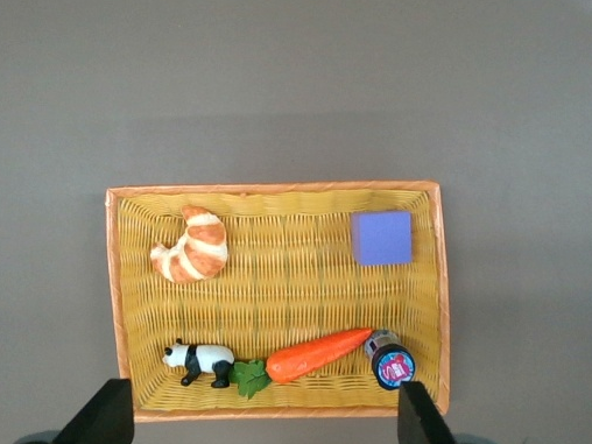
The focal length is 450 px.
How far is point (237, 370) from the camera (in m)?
0.581
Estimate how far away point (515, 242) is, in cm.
59.7
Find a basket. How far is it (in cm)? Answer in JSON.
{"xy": [291, 284], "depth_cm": 59.3}
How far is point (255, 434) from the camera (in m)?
0.609
